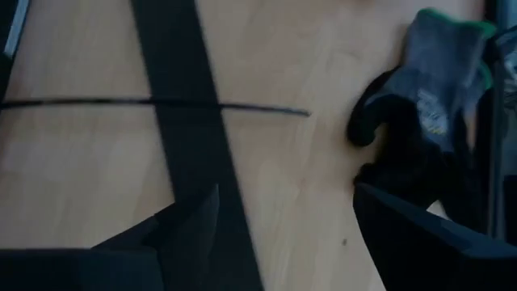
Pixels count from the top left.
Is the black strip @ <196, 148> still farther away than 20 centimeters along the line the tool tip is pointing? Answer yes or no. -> no
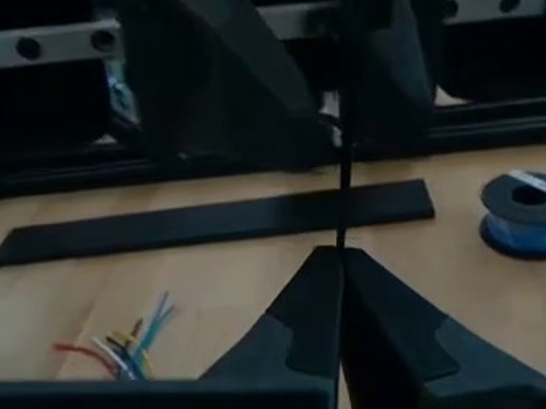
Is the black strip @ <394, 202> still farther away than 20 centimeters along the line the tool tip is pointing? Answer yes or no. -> yes
